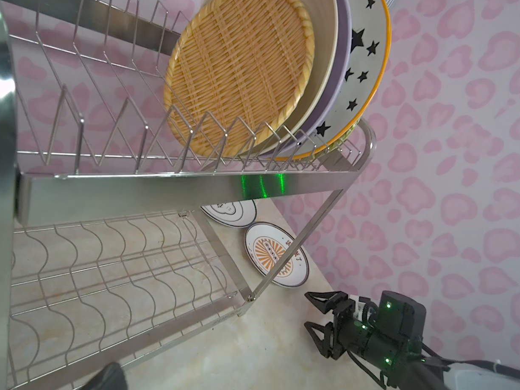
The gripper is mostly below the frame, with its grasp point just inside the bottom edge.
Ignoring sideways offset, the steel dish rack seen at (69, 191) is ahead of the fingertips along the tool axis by 2.7 inches.
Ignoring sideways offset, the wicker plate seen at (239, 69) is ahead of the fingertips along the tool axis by 11.0 inches.
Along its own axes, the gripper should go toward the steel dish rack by 3.6 inches to the left and 1.4 inches up.
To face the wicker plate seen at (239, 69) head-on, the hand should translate 0.7 inches to the left and 3.3 inches up.
